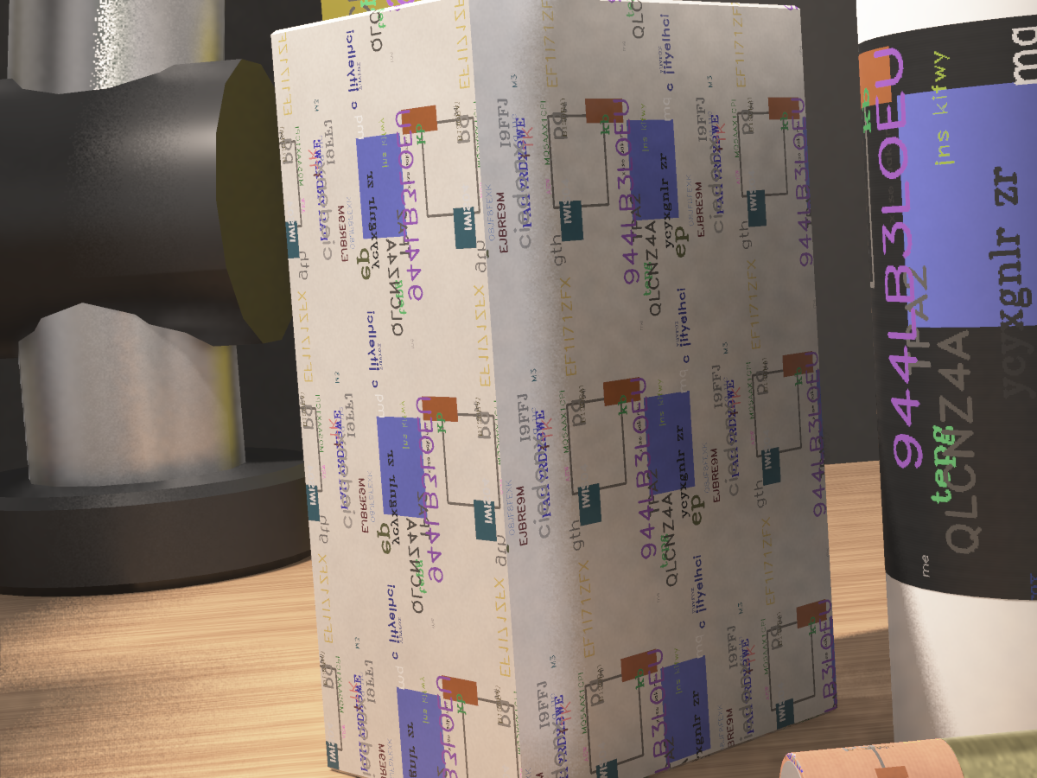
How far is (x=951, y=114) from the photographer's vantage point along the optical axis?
0.360m

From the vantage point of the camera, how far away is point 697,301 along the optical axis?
0.407m

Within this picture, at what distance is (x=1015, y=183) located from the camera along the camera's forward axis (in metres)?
0.355

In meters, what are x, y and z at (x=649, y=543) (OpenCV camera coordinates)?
(0.027, 0.032, 0.398)

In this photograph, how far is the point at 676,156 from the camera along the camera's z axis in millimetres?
401

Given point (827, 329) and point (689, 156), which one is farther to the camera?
point (827, 329)

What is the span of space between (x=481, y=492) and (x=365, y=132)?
7.8 centimetres

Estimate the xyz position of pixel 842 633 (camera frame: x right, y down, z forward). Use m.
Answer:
(0.089, 0.067, 0.522)

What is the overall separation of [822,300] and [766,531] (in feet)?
2.406

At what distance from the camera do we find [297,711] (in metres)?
0.476

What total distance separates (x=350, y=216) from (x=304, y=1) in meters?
0.734

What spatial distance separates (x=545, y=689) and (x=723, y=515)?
0.062 meters

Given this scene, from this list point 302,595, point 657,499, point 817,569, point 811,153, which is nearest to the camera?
point 657,499

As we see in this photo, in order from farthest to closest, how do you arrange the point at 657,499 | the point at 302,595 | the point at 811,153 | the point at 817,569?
1. the point at 811,153
2. the point at 302,595
3. the point at 817,569
4. the point at 657,499

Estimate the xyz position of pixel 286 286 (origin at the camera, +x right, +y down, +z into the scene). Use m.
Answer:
(-0.089, -0.039, 0.726)

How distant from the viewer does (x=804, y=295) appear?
1.415ft

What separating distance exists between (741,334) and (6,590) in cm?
35.0

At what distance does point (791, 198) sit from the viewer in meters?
0.427

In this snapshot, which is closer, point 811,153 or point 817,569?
point 817,569

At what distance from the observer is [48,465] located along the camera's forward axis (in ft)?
2.256

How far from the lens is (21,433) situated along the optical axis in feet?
3.621

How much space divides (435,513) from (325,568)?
0.041 metres

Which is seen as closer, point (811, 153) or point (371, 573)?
point (371, 573)
